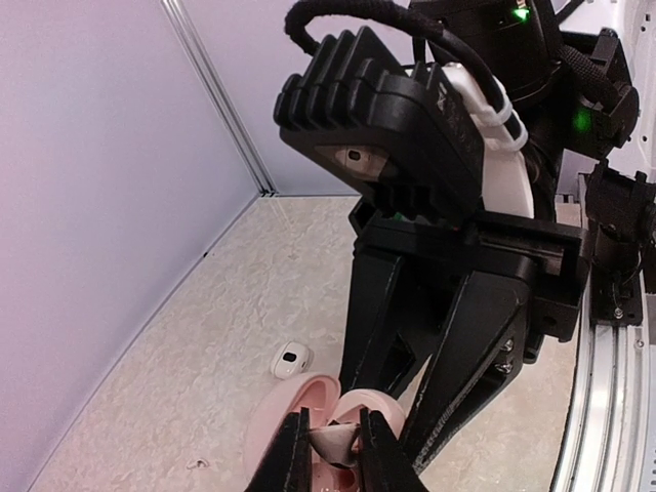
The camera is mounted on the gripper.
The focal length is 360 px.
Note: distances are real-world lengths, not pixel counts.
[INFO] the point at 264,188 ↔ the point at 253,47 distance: 37.7 cm.
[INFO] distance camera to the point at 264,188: 93.6 cm.
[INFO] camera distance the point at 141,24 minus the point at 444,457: 29.0 cm.
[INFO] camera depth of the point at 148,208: 67.8 cm.
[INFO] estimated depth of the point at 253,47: 66.0 cm.
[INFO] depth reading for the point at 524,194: 11.2 cm.
